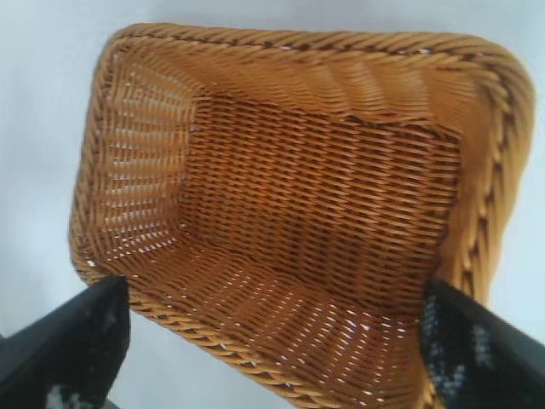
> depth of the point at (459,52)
186 mm
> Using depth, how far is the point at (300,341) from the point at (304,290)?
50 mm
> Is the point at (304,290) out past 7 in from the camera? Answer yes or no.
yes
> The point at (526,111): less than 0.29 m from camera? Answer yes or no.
yes
